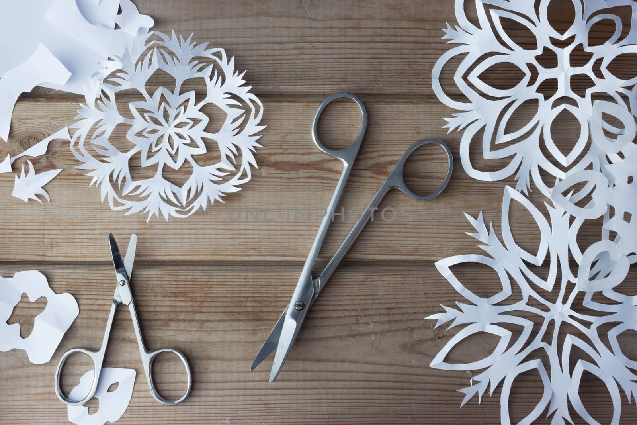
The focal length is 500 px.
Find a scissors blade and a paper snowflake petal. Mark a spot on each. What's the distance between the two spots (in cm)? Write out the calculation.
Scissors blade: at (285, 343), depth ≈ 25.0 cm
Paper snowflake petal: at (32, 184), depth ≈ 27.0 cm
Offset across the image ≈ 16.1 cm
Depth offset = 27.0 - 25.0 = 2.0 cm
Straight-line distance = √(offset across the image² + depth offset²) = √(16.1² + 2.0²) = 16.2 cm
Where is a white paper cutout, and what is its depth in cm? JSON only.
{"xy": [168, 128], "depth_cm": 26.7}
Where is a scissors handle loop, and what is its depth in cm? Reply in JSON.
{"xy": [354, 146], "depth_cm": 26.5}
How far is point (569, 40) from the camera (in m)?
0.28
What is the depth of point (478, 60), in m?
0.28
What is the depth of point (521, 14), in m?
0.28
